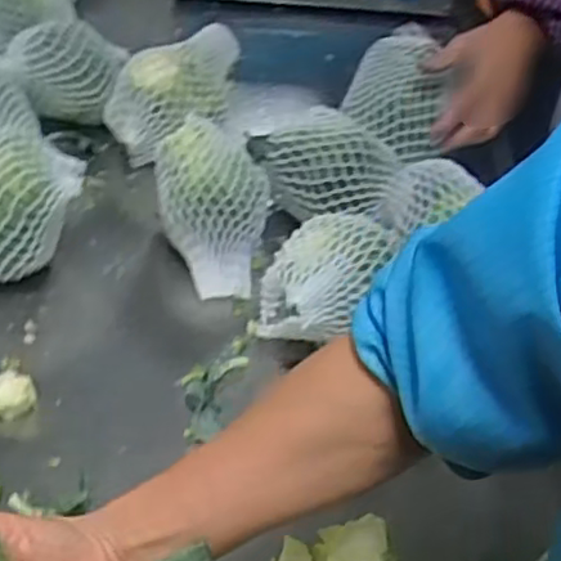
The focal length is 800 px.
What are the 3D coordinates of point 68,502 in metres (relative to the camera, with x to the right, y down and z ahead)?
(-0.160, 0.168, 0.590)

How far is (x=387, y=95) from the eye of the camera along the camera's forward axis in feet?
3.080

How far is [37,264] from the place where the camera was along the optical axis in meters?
0.757

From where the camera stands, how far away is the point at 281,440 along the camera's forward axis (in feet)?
1.375

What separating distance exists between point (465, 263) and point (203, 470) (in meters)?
0.177

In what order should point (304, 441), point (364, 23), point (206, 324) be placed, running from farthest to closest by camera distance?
1. point (364, 23)
2. point (206, 324)
3. point (304, 441)

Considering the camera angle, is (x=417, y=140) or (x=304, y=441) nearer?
(x=304, y=441)

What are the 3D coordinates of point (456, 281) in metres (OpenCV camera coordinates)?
(0.076, 0.001, 0.355)

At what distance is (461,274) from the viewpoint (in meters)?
0.348

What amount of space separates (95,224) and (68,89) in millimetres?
184

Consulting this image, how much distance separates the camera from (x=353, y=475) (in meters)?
0.418

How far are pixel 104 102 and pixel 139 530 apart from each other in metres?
0.659

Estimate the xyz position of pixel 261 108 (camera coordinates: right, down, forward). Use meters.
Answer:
(-0.026, -0.229, 1.119)

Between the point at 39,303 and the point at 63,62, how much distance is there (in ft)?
0.997

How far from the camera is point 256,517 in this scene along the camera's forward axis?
41.4 cm

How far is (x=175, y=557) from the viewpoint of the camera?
16.25 inches

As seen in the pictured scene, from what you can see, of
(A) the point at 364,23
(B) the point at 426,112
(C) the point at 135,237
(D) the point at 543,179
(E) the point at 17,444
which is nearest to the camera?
(D) the point at 543,179

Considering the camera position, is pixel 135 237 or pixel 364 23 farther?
pixel 364 23

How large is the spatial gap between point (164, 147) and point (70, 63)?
195mm

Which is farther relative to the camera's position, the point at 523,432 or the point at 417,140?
the point at 417,140

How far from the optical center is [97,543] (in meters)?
0.405

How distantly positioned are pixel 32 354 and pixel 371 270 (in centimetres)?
30.7

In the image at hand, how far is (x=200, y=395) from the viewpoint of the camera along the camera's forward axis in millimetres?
674
